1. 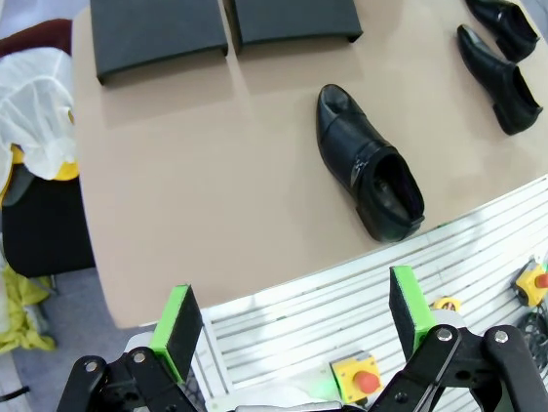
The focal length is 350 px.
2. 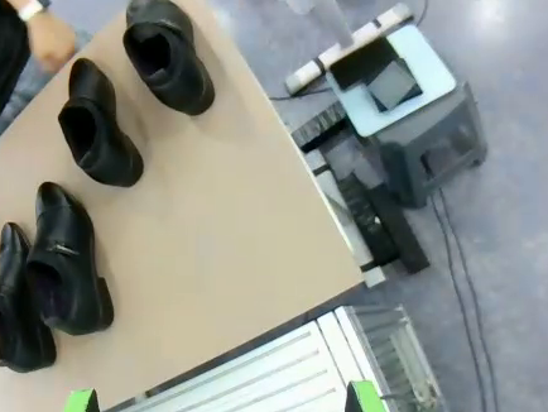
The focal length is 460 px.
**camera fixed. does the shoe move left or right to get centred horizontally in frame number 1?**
Left.

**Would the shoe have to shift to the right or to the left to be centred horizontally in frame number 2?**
Right.

